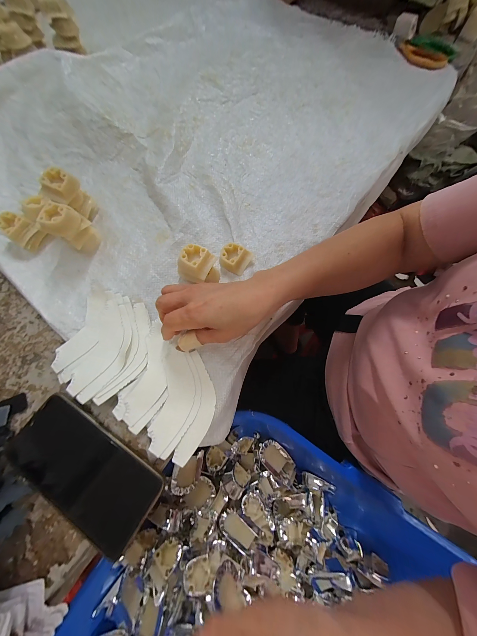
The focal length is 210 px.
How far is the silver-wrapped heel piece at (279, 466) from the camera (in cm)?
35.4
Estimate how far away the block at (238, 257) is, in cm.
30.0
